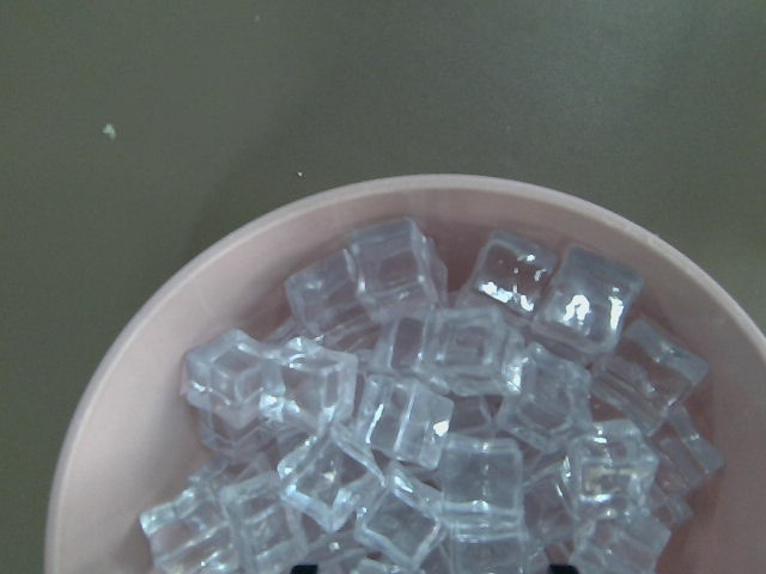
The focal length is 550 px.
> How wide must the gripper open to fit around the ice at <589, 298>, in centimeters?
2.2 centimeters
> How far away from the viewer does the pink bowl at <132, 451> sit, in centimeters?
16.2 centimeters
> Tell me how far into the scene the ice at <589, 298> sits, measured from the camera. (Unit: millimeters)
155 millimeters
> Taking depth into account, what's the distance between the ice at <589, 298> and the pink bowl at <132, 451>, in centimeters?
13.9 centimeters
